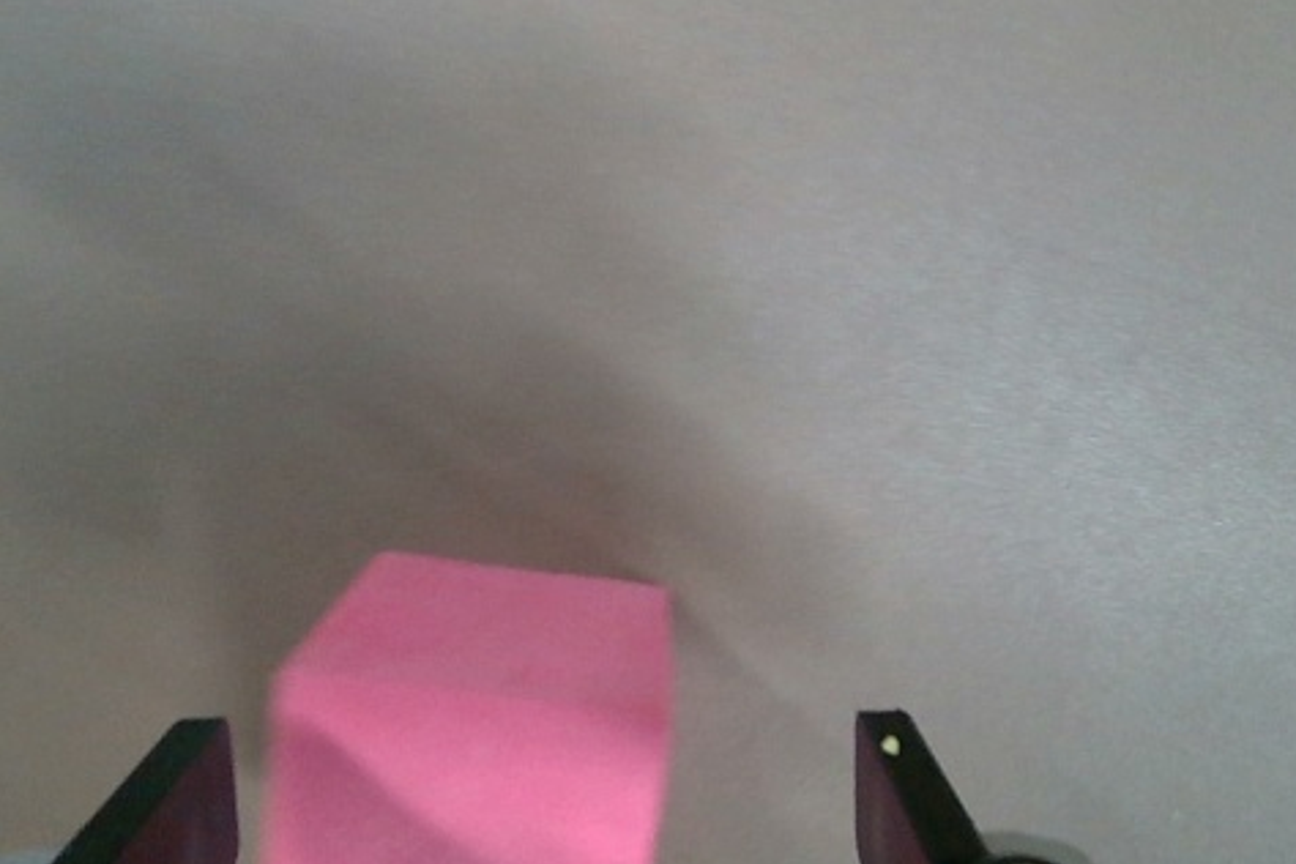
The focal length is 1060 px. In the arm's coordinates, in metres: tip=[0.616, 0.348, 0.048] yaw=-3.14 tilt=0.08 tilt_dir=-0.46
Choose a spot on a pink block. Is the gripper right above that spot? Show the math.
Pink block: pixel (474, 714)
Spot straight below the gripper: (546, 728)
Offset right in the image ≈ -0.008 m
Offset up in the image ≈ 0.008 m
Image right, in the arm's axes = (cos(yaw), sin(yaw)) = (cos(-3.14), sin(-3.14)) = (-1.000, -0.002)
Image up, in the arm's axes = (-sin(yaw), cos(yaw)) = (0.002, -1.000)
Move = offset right × image right + offset up × image up = -0.008 × (-1.000, -0.002) + 0.008 × (0.002, -1.000) = (0.008, -0.008) m
New position = tip + move = (0.616, 0.348) + (0.008, -0.008) = (0.624, 0.340) m
Distance to move = √(0.008² + (-0.008)²) = 0.011 m
Lined up (within 0.02 m)? 0.011 < 0.02, so yes
